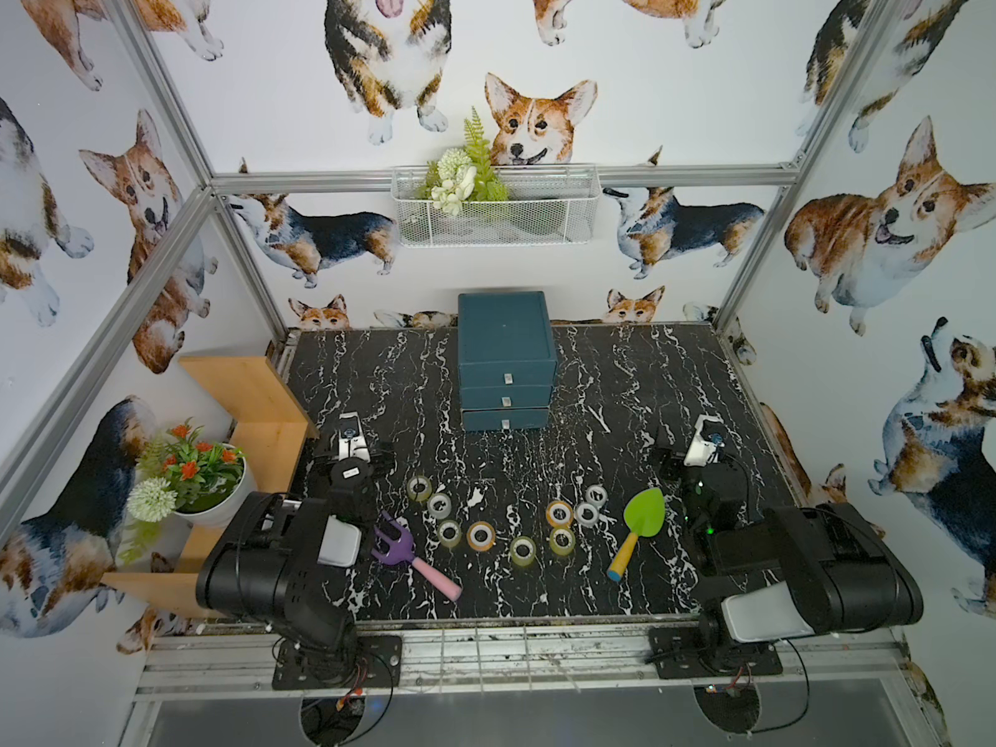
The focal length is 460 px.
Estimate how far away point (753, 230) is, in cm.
106.8
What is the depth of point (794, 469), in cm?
101.8
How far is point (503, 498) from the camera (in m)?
0.935
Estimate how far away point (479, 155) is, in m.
0.794
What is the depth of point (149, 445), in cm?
75.1
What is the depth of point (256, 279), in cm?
110.3
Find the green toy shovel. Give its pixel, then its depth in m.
(645, 513), 0.916 m
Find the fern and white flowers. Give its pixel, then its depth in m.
(456, 177), 0.807 m
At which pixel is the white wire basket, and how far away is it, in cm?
(545, 206), 86.2 cm
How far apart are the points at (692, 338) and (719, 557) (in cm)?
68.7
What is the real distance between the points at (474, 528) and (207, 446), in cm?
48.7
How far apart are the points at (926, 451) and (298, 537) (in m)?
0.905
